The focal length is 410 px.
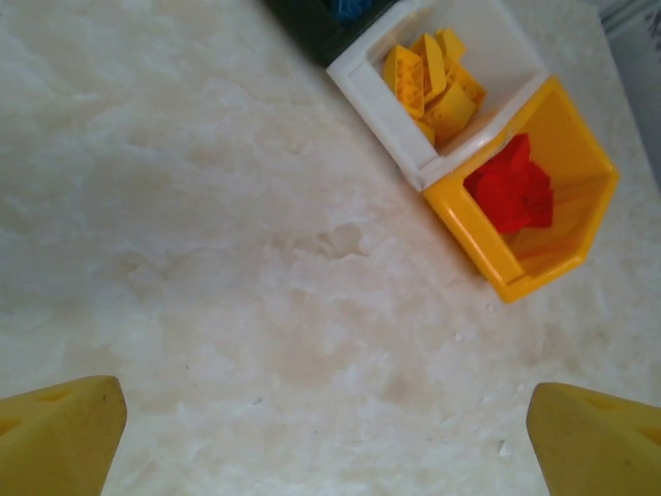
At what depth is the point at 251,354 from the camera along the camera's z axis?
251mm

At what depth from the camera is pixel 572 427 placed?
3.10 inches

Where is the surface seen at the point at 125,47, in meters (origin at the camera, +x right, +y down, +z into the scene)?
(-0.131, -0.135, 0.266)

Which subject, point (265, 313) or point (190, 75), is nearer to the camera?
point (265, 313)

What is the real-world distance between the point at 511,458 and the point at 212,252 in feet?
0.953

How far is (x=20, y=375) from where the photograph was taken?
0.637ft

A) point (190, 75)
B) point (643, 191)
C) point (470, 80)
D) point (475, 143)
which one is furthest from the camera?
point (643, 191)

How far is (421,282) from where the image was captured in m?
0.334

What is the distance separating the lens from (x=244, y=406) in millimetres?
241

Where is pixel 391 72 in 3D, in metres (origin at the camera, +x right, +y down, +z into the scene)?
(0.060, -0.156, 0.354)

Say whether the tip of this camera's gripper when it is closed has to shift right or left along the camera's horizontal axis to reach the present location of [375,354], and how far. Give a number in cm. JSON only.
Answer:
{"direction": "right", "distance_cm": 3.7}

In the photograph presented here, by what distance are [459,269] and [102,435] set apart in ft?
1.054

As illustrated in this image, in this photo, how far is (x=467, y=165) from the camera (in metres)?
0.309

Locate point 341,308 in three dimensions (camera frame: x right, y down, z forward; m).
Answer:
(0.013, 0.041, 0.291)

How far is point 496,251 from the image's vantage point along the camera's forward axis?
0.325 metres

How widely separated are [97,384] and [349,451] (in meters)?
0.217

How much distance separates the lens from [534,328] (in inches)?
15.27

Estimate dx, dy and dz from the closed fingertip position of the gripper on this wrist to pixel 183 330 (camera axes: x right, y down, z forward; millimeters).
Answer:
(-83, 12, 142)

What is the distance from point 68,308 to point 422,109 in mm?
303

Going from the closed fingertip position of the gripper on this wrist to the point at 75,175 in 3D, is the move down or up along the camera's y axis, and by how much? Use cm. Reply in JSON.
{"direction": "up", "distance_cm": 7.8}

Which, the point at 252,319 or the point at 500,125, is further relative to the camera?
the point at 500,125

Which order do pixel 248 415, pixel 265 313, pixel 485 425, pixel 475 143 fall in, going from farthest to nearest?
pixel 485 425
pixel 475 143
pixel 265 313
pixel 248 415

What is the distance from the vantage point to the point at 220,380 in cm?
23.8

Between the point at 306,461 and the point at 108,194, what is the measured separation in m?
0.200

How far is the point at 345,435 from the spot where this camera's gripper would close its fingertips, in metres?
0.193

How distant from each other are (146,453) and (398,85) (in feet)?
1.081

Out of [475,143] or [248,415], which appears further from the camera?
[475,143]
